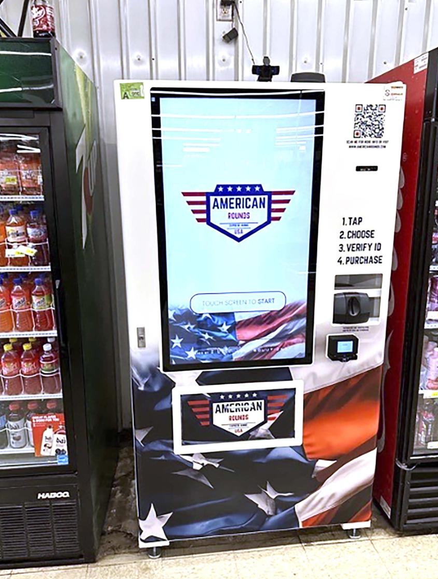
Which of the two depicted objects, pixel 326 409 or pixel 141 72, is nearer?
pixel 326 409

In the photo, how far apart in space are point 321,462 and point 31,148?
75.2 inches

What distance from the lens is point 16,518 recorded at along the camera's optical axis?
2.07m

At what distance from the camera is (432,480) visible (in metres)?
2.27

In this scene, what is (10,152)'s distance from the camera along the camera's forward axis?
1.91 meters

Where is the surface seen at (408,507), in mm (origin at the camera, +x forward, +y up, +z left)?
(2280, -1078, -935)

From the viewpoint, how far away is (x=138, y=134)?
179cm

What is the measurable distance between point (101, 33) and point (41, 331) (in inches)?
66.3

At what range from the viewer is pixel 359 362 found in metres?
2.13

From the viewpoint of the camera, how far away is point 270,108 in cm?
184

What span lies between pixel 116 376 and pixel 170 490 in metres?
1.03

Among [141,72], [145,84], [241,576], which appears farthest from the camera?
[141,72]

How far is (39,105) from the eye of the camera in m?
1.70

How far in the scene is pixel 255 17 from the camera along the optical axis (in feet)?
8.54

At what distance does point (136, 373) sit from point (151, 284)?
1.33ft

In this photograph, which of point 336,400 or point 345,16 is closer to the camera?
point 336,400

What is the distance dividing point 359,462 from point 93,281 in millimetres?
1575

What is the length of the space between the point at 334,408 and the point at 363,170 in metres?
1.07

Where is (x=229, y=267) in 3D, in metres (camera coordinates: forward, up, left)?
(1.95, 0.09, -0.04)

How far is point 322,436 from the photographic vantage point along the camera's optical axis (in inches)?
85.6

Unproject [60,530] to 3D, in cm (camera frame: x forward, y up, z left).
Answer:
(211, -111, 73)

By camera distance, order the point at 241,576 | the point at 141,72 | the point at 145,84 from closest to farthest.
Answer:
the point at 145,84 → the point at 241,576 → the point at 141,72

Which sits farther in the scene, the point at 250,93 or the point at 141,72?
the point at 141,72
